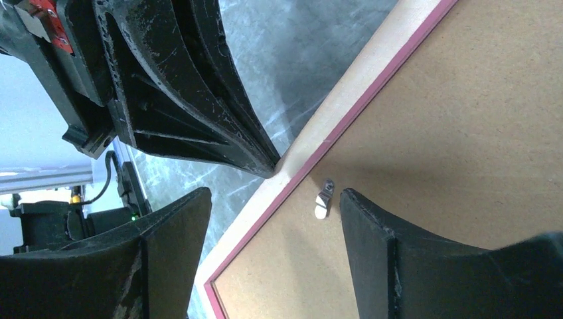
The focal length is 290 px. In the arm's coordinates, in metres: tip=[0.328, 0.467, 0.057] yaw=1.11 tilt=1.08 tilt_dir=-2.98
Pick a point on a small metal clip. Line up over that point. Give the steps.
Small metal clip: pixel (325, 195)
Where the gripper would land: (315, 187)
Error right in the picture ≈ 0.008 m
Error up in the picture ≈ -0.004 m
Picture right, in the arm's axes = (cos(yaw), sin(yaw)) = (cos(1.11), sin(1.11)) = (0.445, 0.896)
Picture up, in the arm's axes = (-sin(yaw), cos(yaw)) = (-0.896, 0.445)
Move = error right × picture right + error up × picture up = 0.008 × (0.445, 0.896) + (-0.004) × (-0.896, 0.445) = (0.007, 0.005) m
Goal = tip + move = (0.328, 0.467) + (0.007, 0.005) = (0.335, 0.472) m
Distance to move = √(0.007² + 0.005²) = 0.009 m
Already lined up (within 0.02 m)? 0.009 < 0.02, so yes
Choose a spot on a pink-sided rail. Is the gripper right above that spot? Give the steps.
Pink-sided rail: pixel (208, 286)
Where the gripper would land: (315, 187)
Error right in the picture ≈ -0.130 m
Error up in the picture ≈ -0.110 m
Picture right, in the arm's axes = (cos(yaw), sin(yaw)) = (cos(1.11), sin(1.11)) = (0.445, 0.896)
Picture up, in the arm's axes = (-sin(yaw), cos(yaw)) = (-0.896, 0.445)
Move = error right × picture right + error up × picture up = -0.130 × (0.445, 0.896) + (-0.110) × (-0.896, 0.445) = (0.041, -0.165) m
Goal = tip + move = (0.328, 0.467) + (0.041, -0.165) = (0.369, 0.302) m
Distance to move = √(0.041² + (-0.165)²) = 0.170 m
Lined up (within 0.02 m)? 0.170 ≥ 0.02, so no
